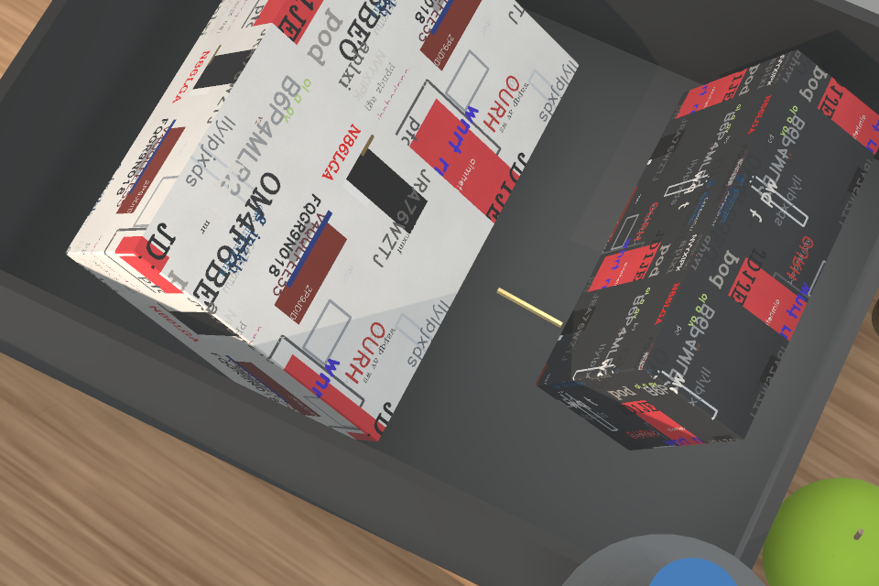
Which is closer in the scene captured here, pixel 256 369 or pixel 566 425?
pixel 256 369

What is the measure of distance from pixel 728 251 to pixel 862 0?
0.79m

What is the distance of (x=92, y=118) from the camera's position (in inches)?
39.41

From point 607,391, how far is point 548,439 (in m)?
0.07

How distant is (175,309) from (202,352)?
4.7 cm

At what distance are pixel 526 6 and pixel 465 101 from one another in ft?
0.42

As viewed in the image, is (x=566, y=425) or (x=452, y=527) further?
(x=566, y=425)

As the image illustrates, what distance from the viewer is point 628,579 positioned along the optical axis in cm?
65.3

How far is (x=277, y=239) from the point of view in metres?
0.87

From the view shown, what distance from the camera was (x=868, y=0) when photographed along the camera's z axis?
159.6 centimetres

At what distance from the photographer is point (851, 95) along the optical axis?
91.5 cm

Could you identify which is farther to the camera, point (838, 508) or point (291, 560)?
point (291, 560)

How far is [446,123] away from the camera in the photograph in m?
0.93

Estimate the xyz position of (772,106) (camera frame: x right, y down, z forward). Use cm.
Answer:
(15.3, -8.6, 89.4)

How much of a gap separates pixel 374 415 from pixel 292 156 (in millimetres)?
127

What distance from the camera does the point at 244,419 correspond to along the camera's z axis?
861 millimetres

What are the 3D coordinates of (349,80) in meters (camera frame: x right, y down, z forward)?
(-0.041, -0.098, 0.891)

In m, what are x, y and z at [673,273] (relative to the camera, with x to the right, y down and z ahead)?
(0.105, -0.009, 0.874)

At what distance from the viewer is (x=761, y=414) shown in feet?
3.13

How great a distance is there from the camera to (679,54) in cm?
100.9

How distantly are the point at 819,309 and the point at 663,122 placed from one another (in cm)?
12.9
